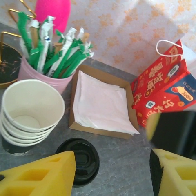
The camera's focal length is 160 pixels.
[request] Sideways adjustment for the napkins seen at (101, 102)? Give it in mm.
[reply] left 40 mm
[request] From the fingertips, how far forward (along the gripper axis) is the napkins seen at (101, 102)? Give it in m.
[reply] approx. 0.397 m
